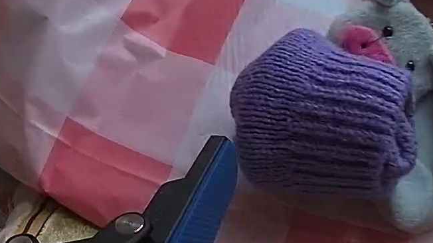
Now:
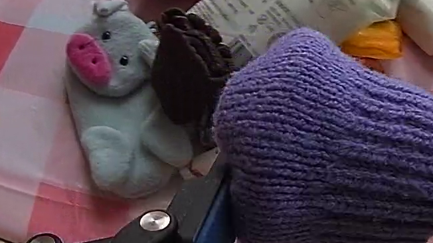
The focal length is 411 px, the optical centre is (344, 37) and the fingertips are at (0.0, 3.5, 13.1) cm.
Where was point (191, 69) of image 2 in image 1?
out of view
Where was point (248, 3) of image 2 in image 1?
out of view
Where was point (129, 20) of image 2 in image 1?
[413, 16]
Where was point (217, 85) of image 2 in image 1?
out of view
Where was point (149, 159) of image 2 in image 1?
out of view
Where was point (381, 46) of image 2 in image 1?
out of view
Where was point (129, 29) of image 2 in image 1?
[415, 27]
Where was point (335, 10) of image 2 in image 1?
out of view
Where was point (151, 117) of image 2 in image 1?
out of view
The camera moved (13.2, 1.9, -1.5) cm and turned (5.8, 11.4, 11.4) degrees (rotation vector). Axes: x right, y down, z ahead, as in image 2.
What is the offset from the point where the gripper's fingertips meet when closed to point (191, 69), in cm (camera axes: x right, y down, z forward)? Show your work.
Same point in image 1: out of view, so can't triangulate
Depth by eye ≈ 19.1 cm
Right of the camera ≈ -7.5 cm
Down from the camera ≈ 1.6 cm
Offset = (right, down, depth) − fingertips = (-7.5, 1.6, 19.1) − (0.0, 3.5, 13.1) = (-7.5, -1.9, 6.0) cm
Would the fingertips close on that exact spot? no
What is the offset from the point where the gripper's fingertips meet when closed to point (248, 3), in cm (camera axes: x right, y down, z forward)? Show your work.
Same point in image 1: out of view, so can't triangulate
Depth by eye ≈ 23.3 cm
Right of the camera = (x − centre x) × depth / focal length = (248 − 344) × 23.3 / 411 = -5.4 cm
Down from the camera = (y − centre y) × depth / focal length = (3 − 37) × 23.3 / 411 = -1.9 cm
Offset = (right, down, depth) − fingertips = (-5.4, -1.9, 23.3) − (0.0, 3.5, 13.1) = (-5.4, -5.4, 10.2) cm
Would the fingertips close on that exact spot? no
